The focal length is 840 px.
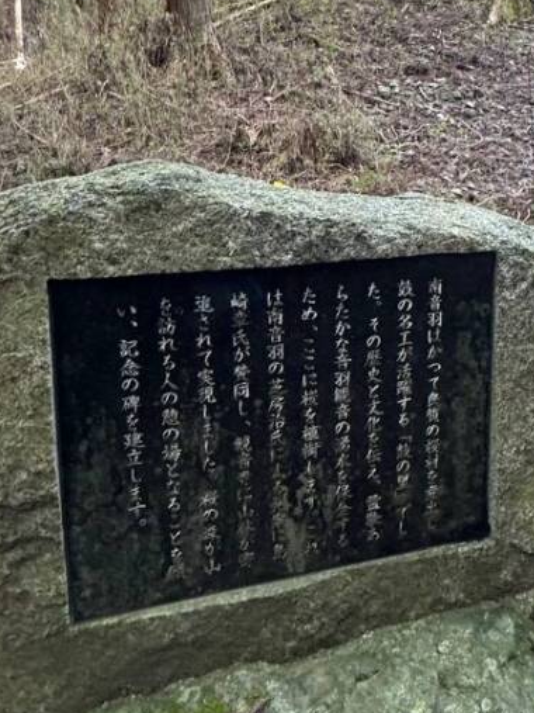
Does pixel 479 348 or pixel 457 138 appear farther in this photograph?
pixel 457 138

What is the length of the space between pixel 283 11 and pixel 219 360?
7157 mm

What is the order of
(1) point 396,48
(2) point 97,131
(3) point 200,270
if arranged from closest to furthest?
(3) point 200,270 → (2) point 97,131 → (1) point 396,48

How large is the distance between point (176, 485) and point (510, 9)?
26.0 feet

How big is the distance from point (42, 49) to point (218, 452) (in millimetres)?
5913

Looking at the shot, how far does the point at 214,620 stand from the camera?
1962 millimetres

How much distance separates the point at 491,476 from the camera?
199 centimetres

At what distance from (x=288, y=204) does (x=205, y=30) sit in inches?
205

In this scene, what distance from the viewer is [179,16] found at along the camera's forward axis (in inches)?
254

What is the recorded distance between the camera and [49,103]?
5.59 meters

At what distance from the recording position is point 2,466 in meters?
1.80

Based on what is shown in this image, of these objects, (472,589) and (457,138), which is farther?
(457,138)

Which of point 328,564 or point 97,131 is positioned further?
point 97,131

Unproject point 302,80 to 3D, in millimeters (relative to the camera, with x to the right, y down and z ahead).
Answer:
(276, -2169, 6409)

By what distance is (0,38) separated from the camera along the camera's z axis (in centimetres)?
1048

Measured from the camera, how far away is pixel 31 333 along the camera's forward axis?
1729mm

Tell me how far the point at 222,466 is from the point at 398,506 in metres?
0.42

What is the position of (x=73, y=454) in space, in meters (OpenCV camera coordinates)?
(-0.38, 0.18, 1.82)

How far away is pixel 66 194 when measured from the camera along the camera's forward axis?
1703 millimetres

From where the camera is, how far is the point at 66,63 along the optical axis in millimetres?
6115

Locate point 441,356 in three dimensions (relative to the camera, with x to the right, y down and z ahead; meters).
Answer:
(0.40, 0.00, 1.91)

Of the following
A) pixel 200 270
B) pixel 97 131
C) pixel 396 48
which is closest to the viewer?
pixel 200 270

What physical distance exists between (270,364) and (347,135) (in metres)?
3.70
